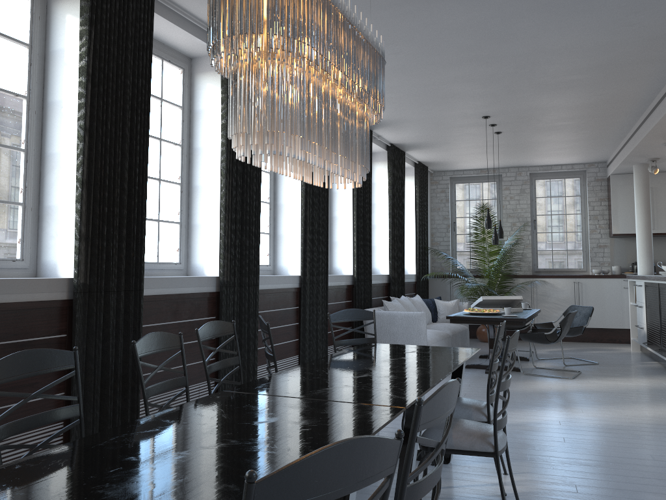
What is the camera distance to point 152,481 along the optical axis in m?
1.52

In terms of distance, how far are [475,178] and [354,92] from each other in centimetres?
952

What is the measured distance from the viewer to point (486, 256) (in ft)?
34.4

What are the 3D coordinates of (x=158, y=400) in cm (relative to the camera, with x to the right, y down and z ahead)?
(-129, 128, 425)

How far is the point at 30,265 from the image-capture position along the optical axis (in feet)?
12.1

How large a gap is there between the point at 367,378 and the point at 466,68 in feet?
12.8

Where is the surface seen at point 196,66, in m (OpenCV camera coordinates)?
(-1.24, -1.46, 5.25)

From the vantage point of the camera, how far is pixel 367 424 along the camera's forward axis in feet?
6.86

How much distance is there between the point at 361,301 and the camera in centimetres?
781

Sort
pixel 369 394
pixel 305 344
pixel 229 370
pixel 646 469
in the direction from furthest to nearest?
1. pixel 305 344
2. pixel 229 370
3. pixel 646 469
4. pixel 369 394

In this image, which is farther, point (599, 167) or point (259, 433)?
point (599, 167)

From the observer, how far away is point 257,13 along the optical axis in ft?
6.74

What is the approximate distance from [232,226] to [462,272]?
635 centimetres

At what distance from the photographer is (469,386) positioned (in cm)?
632

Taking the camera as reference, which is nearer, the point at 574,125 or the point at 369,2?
the point at 369,2

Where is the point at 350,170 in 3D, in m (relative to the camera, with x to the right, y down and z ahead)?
(0.08, -0.27, 2.73)

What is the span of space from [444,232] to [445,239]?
6.2 inches

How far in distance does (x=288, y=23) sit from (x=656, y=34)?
4288 mm

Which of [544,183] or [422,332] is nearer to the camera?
[422,332]

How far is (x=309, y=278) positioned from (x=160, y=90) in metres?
2.64

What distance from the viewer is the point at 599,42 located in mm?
5197

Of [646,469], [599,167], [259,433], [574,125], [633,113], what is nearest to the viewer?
[259,433]

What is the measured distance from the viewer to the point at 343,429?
2.02 m
